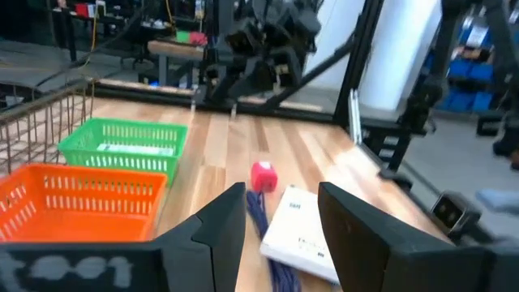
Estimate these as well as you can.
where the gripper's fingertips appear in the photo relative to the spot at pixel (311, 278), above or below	above
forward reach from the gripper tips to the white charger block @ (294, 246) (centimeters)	10.9
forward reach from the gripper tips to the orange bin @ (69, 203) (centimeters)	16.3
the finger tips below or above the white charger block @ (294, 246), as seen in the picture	above
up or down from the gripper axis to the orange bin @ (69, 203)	down
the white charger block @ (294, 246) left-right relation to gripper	right
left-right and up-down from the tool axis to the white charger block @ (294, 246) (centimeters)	right 2.2, down 12.0
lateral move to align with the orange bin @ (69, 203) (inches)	left 9.1
